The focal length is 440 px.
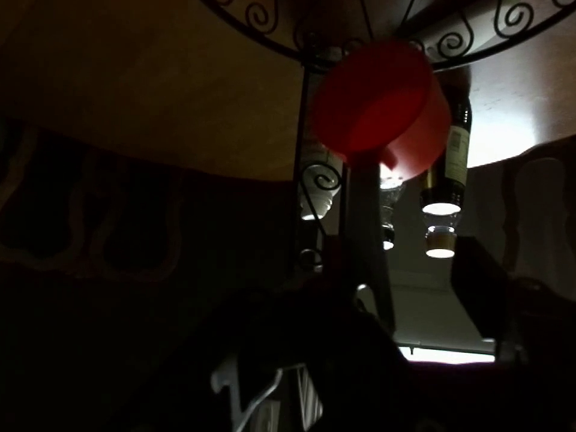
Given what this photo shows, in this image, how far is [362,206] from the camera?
6.42 inches

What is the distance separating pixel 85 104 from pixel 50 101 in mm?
55

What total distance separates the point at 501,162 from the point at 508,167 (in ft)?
0.073

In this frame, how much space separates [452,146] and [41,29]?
51.4 cm

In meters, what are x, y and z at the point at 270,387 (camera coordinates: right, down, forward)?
(-0.005, 0.048, 0.123)

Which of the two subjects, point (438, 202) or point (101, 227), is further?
point (101, 227)

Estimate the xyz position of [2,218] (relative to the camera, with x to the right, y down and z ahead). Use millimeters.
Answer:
(-694, 7, 1123)

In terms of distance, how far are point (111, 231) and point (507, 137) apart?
0.991 meters

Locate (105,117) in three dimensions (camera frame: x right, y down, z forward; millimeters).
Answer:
(-294, -159, 733)

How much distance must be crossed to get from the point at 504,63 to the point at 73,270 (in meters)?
1.090

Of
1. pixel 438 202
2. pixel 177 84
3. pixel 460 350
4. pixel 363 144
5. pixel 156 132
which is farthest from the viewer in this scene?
pixel 460 350

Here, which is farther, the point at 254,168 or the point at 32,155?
the point at 32,155

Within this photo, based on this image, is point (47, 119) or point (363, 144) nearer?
point (363, 144)

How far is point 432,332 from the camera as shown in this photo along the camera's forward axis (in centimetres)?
116.1

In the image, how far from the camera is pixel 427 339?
45.57 inches

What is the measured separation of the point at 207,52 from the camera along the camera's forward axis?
0.548m

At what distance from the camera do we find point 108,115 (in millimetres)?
724

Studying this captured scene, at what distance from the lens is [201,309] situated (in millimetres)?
1180

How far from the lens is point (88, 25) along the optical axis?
536 mm

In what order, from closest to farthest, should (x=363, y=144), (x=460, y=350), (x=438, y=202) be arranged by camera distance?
(x=363, y=144), (x=438, y=202), (x=460, y=350)

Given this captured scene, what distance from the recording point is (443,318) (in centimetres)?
117.0

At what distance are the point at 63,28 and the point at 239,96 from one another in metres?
0.221

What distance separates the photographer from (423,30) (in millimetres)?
446
